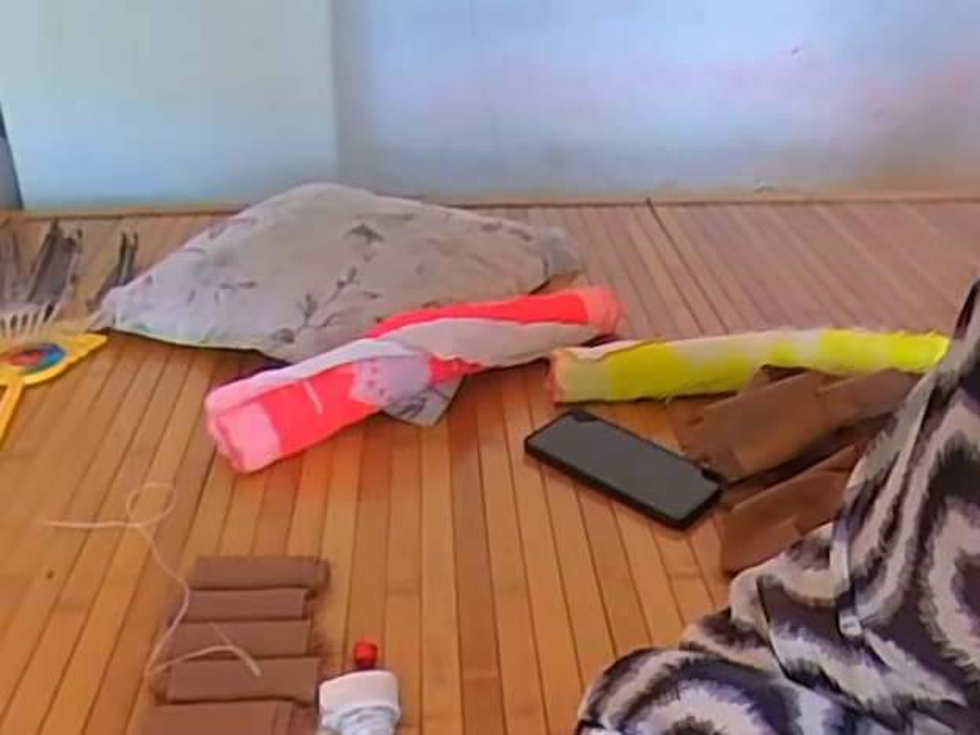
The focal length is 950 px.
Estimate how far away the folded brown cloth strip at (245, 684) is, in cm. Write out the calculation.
Edge pixels: (166, 681), (319, 681)
True size ≈ 9.6 cm
Apparent size = 319 − 166 = 153 px
Depth = focal length × true size / apparent size = 950 × 9.6 / 153 = 59.6 cm
